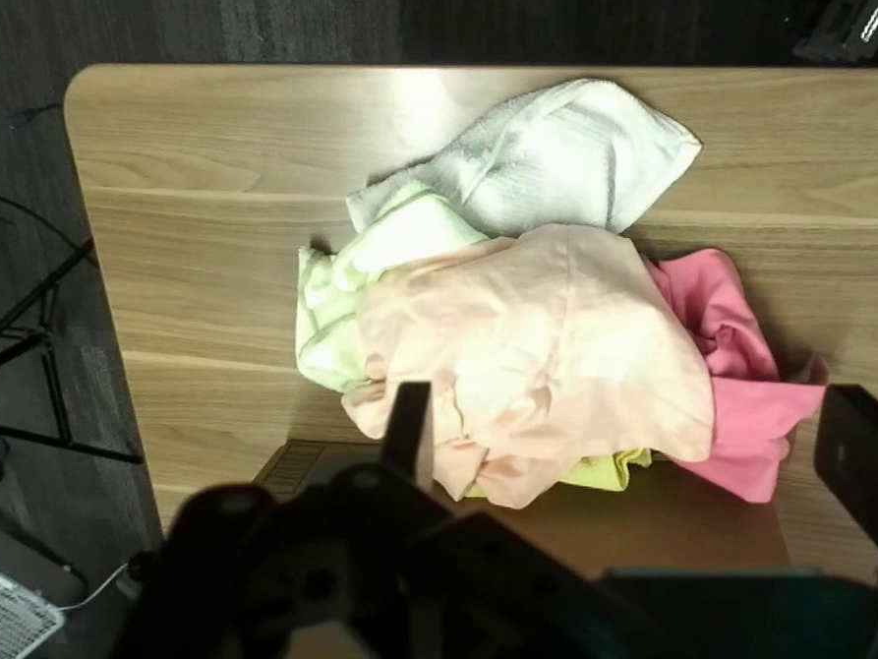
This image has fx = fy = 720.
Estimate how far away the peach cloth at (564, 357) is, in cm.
56.5
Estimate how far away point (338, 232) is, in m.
0.64
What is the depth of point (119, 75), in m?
0.61
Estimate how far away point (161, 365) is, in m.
0.73
